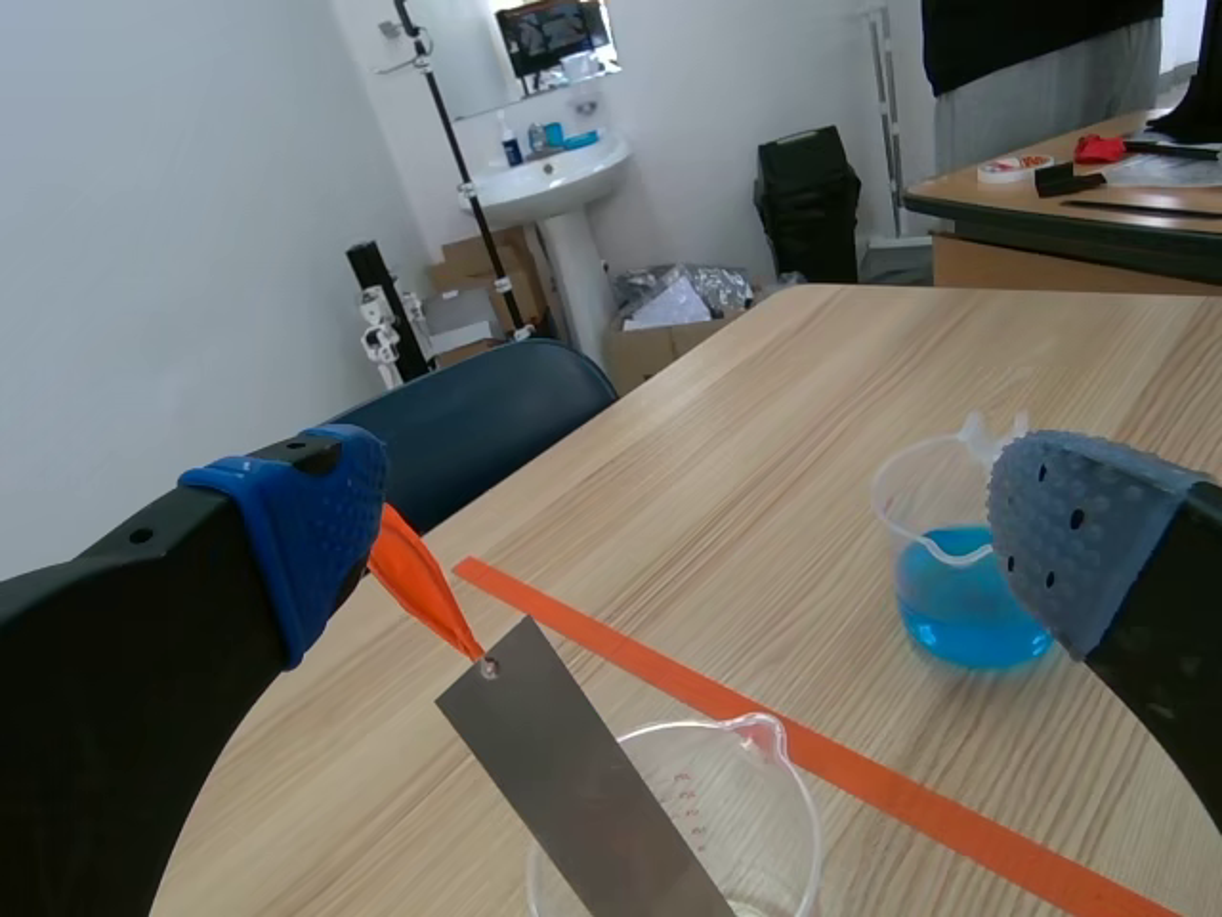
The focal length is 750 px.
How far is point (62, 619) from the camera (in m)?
0.062
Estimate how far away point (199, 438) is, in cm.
131.3
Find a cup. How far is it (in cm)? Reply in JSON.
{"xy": [961, 612], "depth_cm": 33.9}
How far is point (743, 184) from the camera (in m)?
2.557
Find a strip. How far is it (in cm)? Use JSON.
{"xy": [1072, 887], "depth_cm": 27.0}
